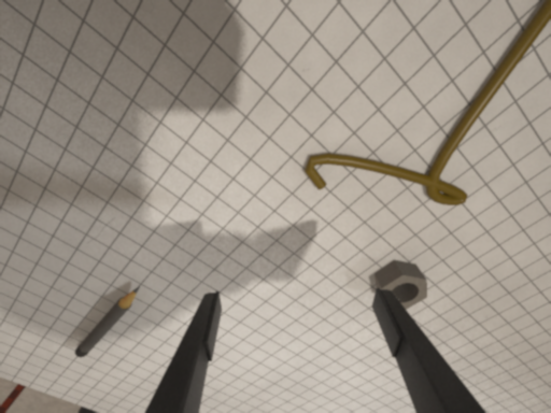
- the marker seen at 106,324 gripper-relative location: Left by 152 millimeters, then down by 103 millimeters, then forward by 67 millimeters.
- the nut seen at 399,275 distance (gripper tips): 107 millimeters.
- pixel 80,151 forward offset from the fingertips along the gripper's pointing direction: 79 millimeters.
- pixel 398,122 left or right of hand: Right.
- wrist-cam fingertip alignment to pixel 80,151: Left by 129 millimeters, then up by 43 millimeters.
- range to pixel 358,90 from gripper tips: 114 millimeters.
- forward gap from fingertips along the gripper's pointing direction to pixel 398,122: 75 millimeters.
